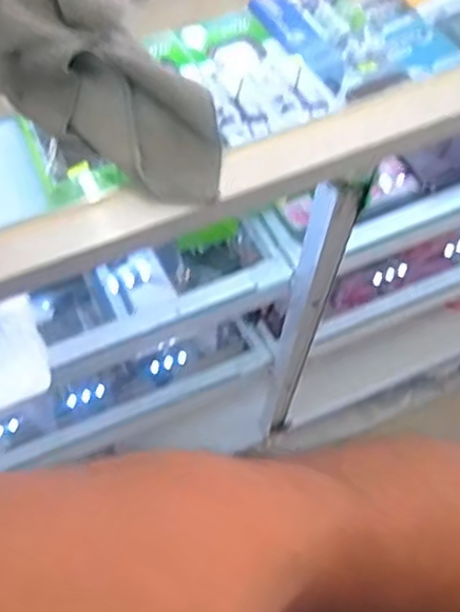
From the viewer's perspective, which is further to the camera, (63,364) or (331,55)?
(331,55)

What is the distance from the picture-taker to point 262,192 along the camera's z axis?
45.3 centimetres

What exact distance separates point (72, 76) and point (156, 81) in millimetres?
53

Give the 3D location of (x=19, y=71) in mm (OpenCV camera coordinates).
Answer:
(-133, -149, 444)

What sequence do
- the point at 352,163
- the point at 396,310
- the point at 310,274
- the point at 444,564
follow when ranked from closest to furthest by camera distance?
the point at 444,564, the point at 352,163, the point at 310,274, the point at 396,310

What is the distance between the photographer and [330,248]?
1.868 ft

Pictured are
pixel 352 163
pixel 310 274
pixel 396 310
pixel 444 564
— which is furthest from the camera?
pixel 396 310

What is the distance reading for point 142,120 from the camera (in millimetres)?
441

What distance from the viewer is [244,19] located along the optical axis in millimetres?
838

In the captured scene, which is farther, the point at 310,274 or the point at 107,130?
the point at 310,274

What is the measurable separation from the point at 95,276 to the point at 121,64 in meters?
0.580

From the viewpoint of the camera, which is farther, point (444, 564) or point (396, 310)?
point (396, 310)

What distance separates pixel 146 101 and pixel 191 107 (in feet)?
0.102

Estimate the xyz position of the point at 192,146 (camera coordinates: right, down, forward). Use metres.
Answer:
(-0.023, -0.099, 0.440)

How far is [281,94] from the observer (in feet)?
2.367

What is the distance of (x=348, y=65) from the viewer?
0.827 meters

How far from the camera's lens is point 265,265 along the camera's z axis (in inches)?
26.58

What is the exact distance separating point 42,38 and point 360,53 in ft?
1.629

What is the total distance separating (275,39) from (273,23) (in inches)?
0.86

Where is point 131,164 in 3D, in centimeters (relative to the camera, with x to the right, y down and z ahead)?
(-6.1, -8.7, 43.5)

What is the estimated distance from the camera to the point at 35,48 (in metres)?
0.431

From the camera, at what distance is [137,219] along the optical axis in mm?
431
